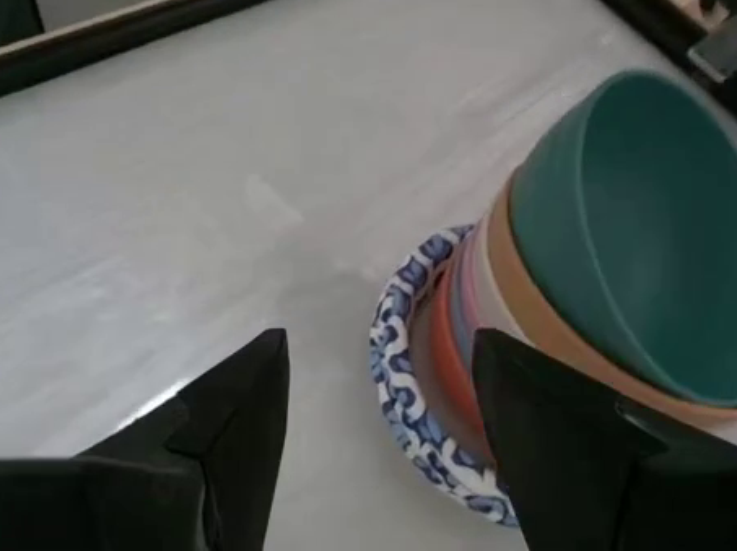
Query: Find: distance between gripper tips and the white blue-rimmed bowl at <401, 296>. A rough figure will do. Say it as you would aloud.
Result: Eight inches.
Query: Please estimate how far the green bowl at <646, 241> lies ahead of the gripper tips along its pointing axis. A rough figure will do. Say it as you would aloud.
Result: Seven inches.
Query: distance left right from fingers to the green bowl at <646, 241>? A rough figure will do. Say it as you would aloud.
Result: Six inches to the right.
